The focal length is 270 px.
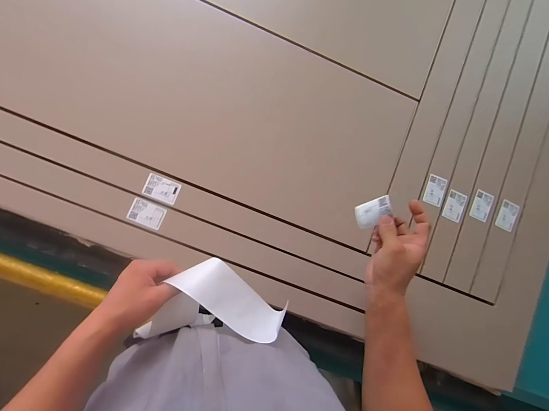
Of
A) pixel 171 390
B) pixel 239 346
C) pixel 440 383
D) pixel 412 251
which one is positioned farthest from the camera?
pixel 440 383

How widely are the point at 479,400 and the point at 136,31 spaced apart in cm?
118.8

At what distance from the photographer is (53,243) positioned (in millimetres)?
497

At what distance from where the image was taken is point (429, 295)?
26.89 inches

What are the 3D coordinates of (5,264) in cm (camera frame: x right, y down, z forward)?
(-47.6, 10.4, 48.4)

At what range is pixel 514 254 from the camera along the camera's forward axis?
1.884 feet

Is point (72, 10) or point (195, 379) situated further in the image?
point (72, 10)

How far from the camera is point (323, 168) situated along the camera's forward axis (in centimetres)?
76.7

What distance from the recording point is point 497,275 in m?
0.573

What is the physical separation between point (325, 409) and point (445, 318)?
52.6 centimetres

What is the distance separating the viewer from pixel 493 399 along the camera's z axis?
1.870ft

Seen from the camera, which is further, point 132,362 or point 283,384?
point 132,362

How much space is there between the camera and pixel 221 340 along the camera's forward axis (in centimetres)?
35.1

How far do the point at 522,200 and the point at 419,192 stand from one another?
0.240m

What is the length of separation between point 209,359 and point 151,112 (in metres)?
0.727

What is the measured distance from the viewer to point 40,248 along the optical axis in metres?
0.492

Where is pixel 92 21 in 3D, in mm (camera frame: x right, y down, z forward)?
(-459, -464, 689)

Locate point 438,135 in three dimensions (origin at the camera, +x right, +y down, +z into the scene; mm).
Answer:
(351, -150, 586)

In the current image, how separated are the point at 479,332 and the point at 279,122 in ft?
2.336

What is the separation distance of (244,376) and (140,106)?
0.770m

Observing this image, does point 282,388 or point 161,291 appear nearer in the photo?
point 282,388

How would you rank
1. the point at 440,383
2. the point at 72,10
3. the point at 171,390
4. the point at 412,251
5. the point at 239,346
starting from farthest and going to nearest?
1. the point at 72,10
2. the point at 440,383
3. the point at 412,251
4. the point at 239,346
5. the point at 171,390

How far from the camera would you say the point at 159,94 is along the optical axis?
2.613ft
